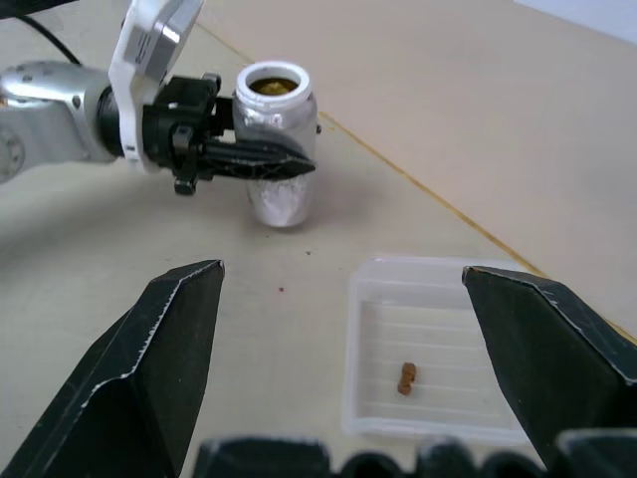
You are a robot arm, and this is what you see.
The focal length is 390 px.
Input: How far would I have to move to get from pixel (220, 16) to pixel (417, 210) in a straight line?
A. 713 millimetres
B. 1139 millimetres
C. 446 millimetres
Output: C
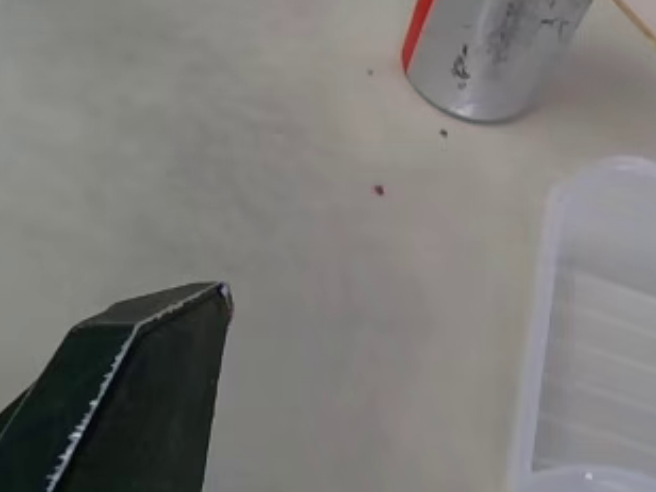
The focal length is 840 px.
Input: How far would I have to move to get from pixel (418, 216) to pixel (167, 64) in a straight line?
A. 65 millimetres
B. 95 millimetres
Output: B
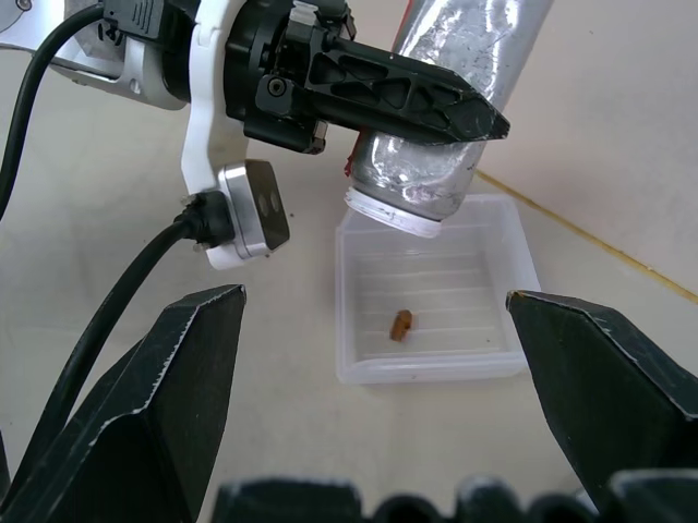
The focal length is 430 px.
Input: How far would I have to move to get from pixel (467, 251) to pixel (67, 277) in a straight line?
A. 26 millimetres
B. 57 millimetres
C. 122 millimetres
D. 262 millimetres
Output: D
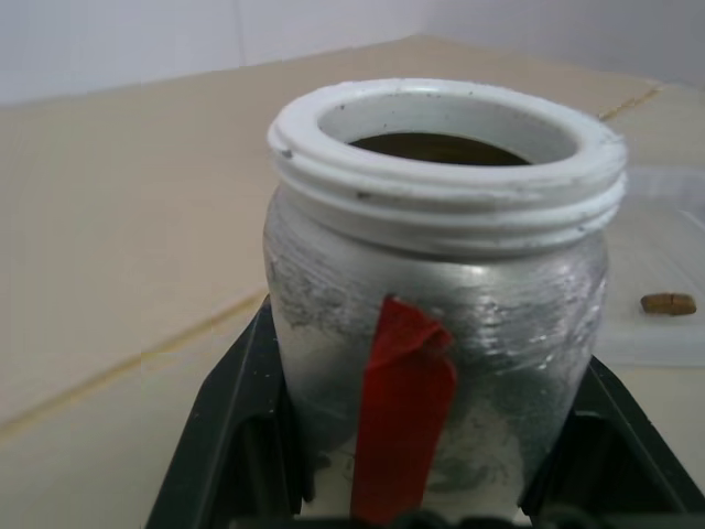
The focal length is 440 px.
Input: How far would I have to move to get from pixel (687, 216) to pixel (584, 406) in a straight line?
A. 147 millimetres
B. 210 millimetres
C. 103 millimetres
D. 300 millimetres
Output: D
